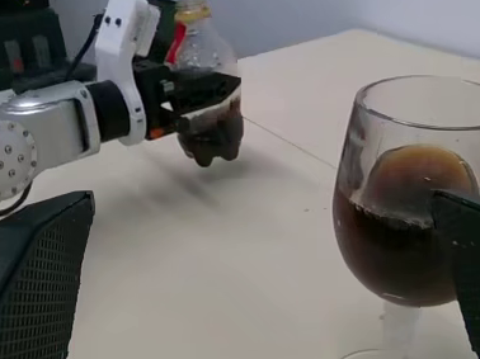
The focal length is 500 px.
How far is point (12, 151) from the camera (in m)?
0.333
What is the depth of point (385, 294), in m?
0.210
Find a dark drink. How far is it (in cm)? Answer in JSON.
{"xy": [215, 132], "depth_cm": 45.1}
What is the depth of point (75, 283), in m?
0.088
